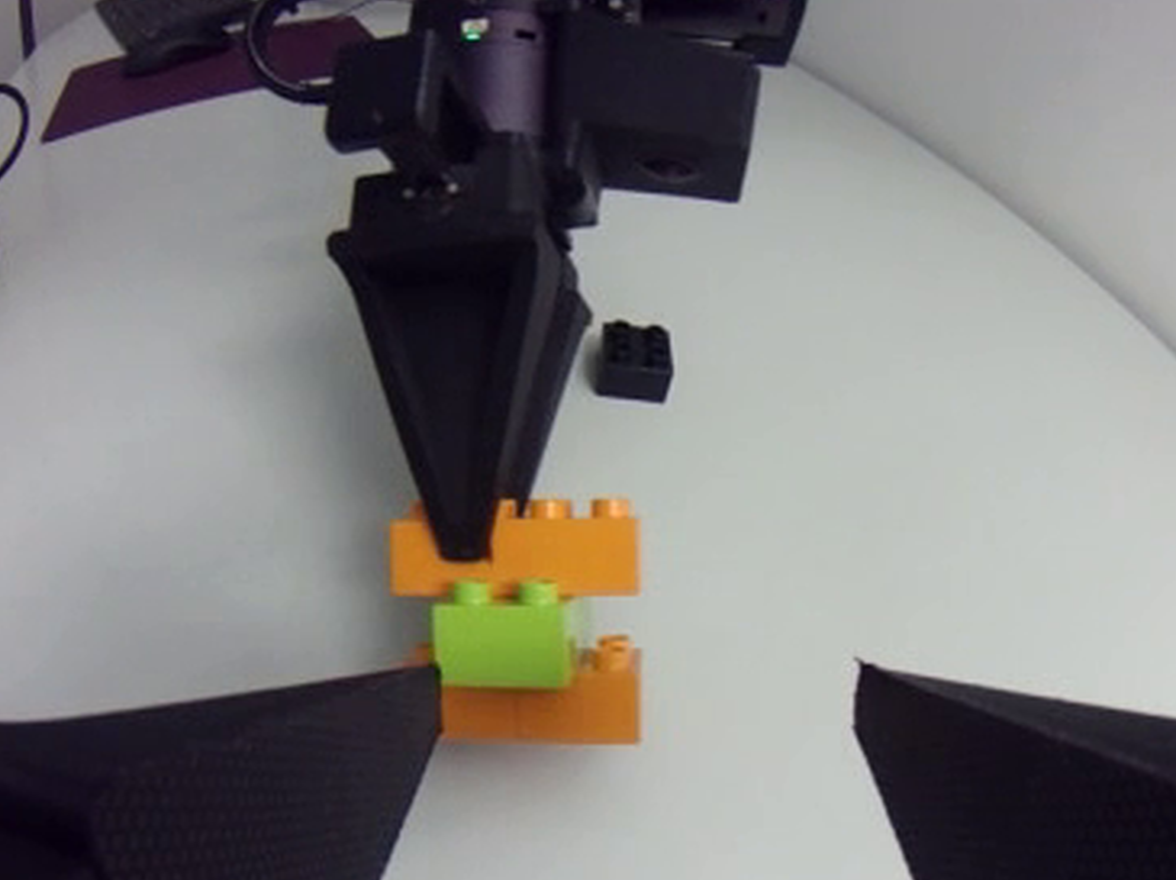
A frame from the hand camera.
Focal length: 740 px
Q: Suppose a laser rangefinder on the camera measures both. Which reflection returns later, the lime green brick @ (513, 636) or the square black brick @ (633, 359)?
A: the square black brick
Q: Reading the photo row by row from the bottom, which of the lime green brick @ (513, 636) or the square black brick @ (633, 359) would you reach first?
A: the lime green brick
